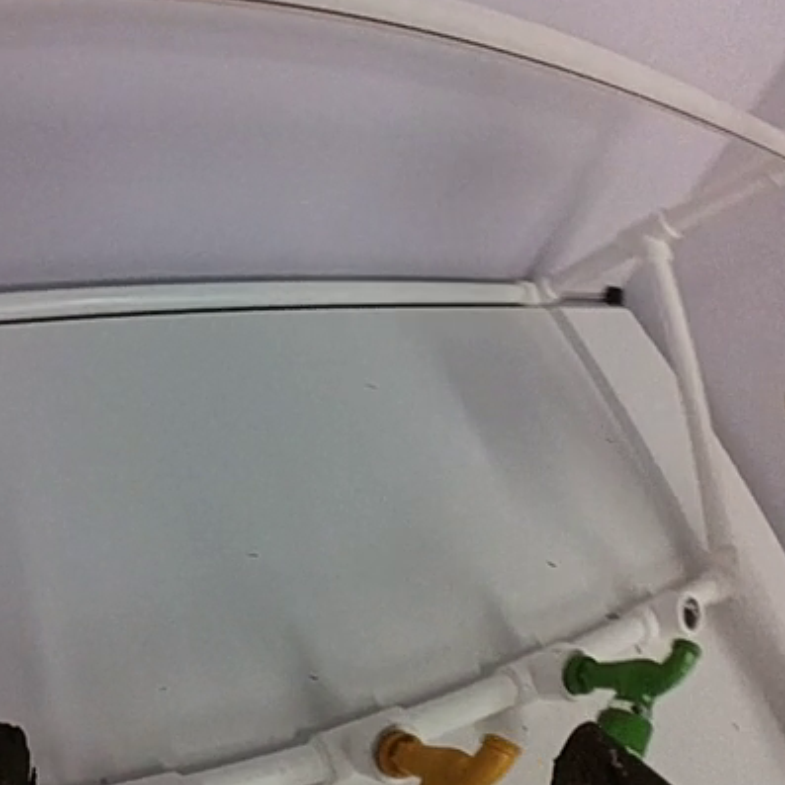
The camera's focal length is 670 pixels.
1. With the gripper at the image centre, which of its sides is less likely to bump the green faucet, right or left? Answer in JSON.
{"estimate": "left"}
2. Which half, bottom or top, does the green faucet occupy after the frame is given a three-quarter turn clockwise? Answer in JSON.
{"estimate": "top"}
